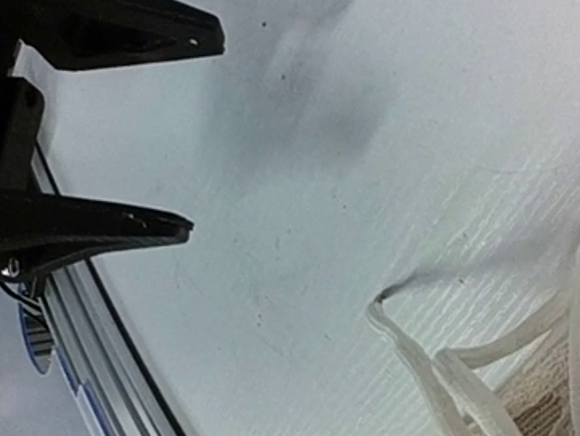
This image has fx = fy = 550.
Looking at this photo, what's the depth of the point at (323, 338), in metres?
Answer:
I'd estimate 0.205 m.
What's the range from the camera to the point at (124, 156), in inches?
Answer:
Somewhere near 12.7 in.
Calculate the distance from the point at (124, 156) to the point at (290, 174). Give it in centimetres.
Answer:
approx 14.7 cm
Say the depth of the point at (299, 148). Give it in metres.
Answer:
0.210 m.
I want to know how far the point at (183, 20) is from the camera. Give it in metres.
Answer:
Depth: 0.150 m.
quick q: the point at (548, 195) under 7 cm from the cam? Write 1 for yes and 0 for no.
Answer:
0
